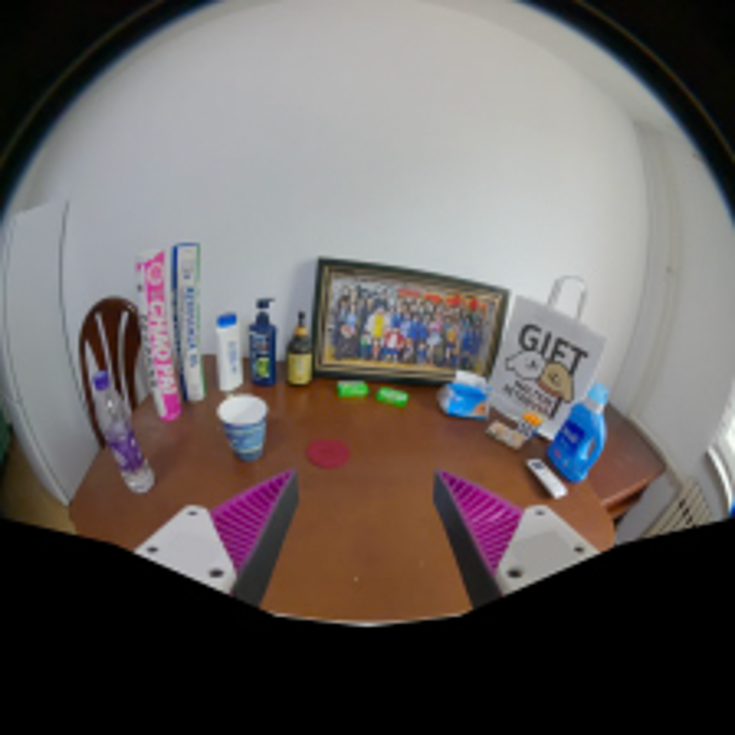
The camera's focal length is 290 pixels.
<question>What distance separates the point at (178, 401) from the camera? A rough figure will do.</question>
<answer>Approximately 565 millimeters.</answer>
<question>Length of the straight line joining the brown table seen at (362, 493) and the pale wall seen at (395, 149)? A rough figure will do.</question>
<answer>Approximately 897 millimeters.</answer>
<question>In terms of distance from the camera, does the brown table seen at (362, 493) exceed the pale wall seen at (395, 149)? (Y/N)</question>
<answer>N.</answer>
